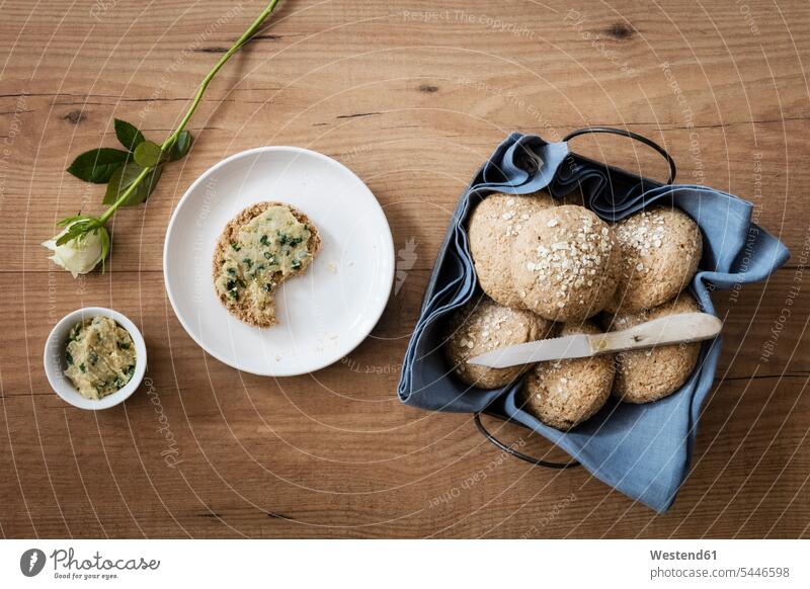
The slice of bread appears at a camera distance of 80.2 centimetres.
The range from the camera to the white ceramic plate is 81.6 centimetres.
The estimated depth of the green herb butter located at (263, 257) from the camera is 79.7 centimetres.
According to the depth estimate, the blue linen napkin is 75.2 centimetres from the camera.
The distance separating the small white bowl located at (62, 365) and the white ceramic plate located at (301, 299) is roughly 21.6 centimetres.
